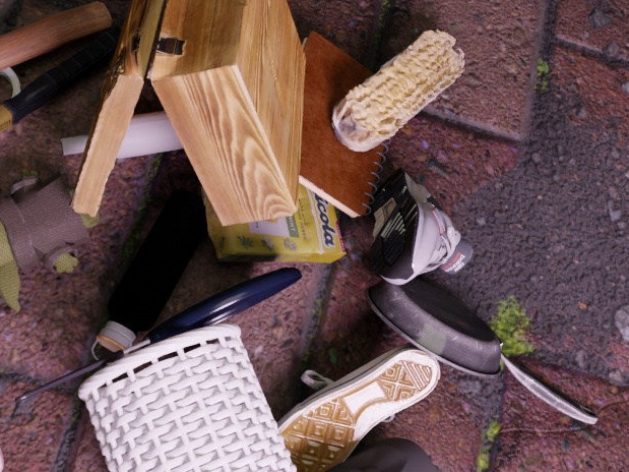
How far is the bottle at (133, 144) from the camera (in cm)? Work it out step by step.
Opposite edges: (62, 148), (174, 130)
Actual size across the line of sight ≈ 14.6 cm
Size in pixels = √((174 − 62)² + (148 − 130)²) = 113 px
Focal length ≈ 930 px
Depth = focal length × actual size / size in pixels = 930 × 14.6 / 113 = 120.2 cm
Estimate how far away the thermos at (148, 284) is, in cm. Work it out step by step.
Opposite edges: (199, 195), (104, 358)
Actual size across the line of sight ≈ 22.8 cm
Size in pixels = √((199 − 104)² + (358 − 195)²) = 189 px
Depth = focal length × actual size / size in pixels = 930 × 22.8 / 189 = 112.2 cm
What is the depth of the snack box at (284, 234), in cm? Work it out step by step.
Opposite edges: (208, 232), (339, 218)
Actual size across the line of sight ≈ 16.6 cm
Size in pixels = √((339 − 208)² + (232 − 218)²) = 132 px
Depth = focal length × actual size / size in pixels = 930 × 16.6 / 132 = 117.0 cm
